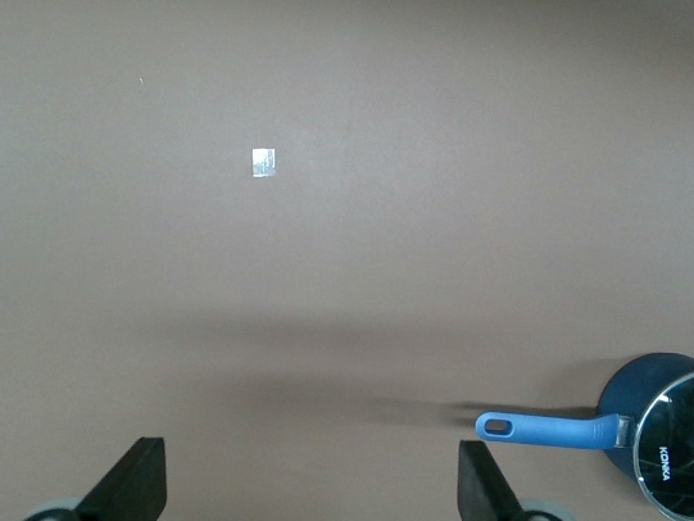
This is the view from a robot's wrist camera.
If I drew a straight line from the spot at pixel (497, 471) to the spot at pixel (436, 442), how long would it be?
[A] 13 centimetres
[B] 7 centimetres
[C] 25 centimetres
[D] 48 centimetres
[D] 48 centimetres

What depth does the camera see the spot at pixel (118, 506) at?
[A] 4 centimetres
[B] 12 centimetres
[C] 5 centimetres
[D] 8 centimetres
[B] 12 centimetres

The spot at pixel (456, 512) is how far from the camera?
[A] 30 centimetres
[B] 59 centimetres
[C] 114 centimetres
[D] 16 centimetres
[B] 59 centimetres

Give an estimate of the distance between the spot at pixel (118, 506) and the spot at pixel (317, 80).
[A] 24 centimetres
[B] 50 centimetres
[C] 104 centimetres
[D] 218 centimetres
[B] 50 centimetres

